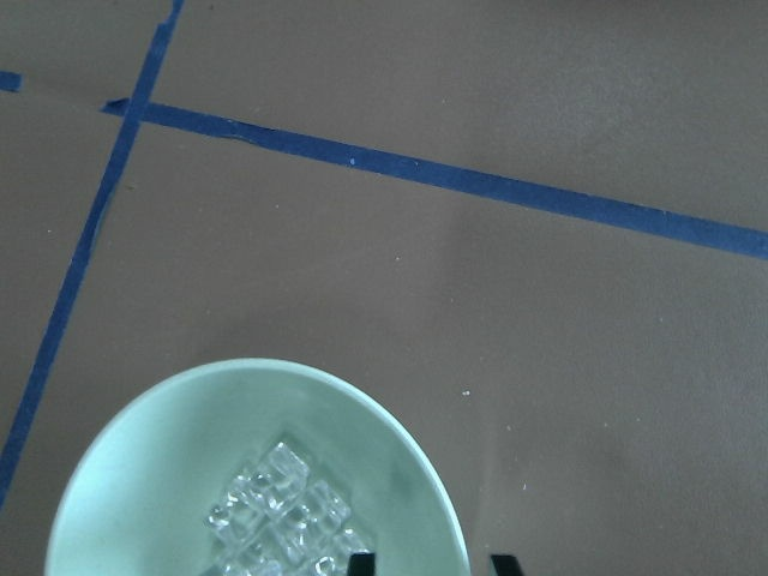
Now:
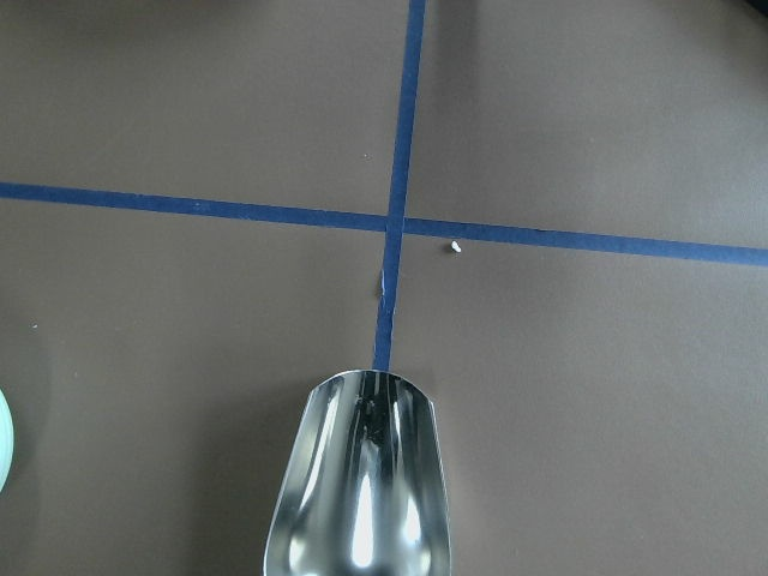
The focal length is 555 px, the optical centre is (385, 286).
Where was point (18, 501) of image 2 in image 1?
out of view
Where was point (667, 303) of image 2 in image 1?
out of view
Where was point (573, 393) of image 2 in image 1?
out of view
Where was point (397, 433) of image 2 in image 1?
out of view
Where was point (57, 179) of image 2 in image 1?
[531, 170]
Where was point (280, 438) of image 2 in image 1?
out of view
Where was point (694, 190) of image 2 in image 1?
out of view
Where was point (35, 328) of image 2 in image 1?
[469, 395]
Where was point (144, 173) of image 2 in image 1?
[681, 179]
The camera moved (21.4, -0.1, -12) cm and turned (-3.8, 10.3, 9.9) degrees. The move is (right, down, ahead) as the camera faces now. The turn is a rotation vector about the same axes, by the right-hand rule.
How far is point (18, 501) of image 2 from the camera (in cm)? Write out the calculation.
Same point in image 1: out of view, so can't triangulate
Depth by eye ≈ 33.2 cm
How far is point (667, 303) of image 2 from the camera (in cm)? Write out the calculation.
Same point in image 1: out of view, so can't triangulate
Depth by eye ≈ 32.9 cm
